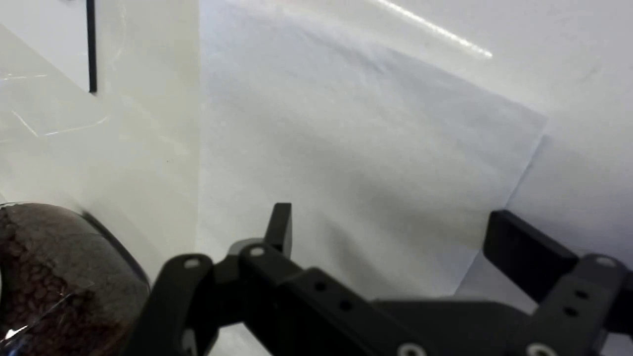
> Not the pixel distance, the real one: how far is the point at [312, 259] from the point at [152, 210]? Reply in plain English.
My estimate is 17.3cm.
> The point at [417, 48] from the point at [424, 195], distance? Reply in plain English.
Looks like 6.4cm.
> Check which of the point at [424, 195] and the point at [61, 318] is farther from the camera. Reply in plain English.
My answer is the point at [61, 318].
